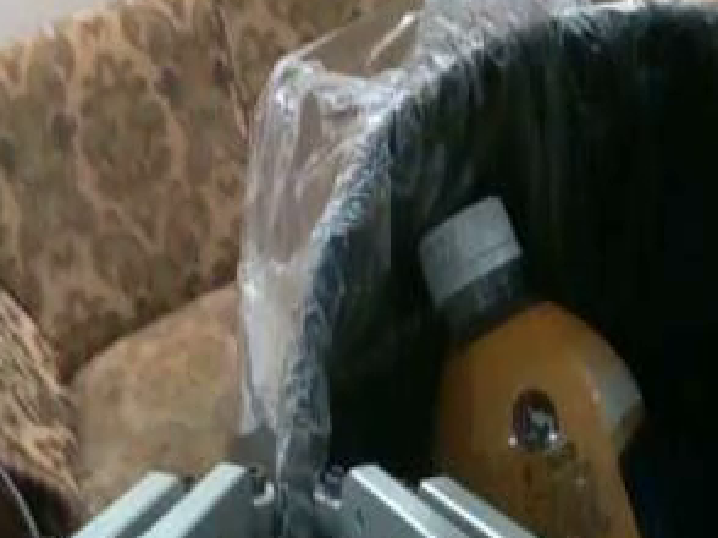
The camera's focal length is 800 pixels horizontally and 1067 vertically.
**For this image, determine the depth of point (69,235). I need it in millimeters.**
About 1599 millimeters.

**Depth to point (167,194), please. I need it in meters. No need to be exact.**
Estimated at 1.67 meters.

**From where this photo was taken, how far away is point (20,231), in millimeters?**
1568 millimeters or so.

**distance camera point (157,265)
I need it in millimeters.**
It's 1656 millimeters away.

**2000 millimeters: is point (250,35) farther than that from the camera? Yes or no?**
No.

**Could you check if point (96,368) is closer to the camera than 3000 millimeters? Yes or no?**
Yes.

